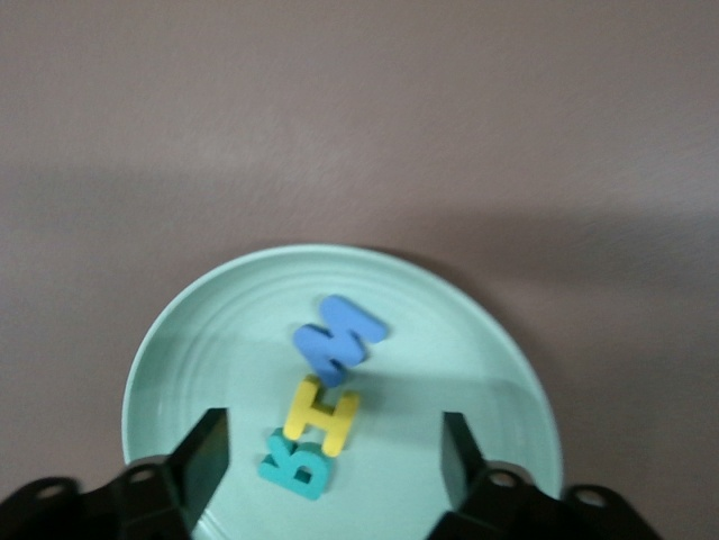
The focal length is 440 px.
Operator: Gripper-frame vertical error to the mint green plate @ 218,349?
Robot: up: 22 mm
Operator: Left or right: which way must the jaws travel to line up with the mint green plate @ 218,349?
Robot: left
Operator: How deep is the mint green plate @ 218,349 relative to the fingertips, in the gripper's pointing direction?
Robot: 50 mm
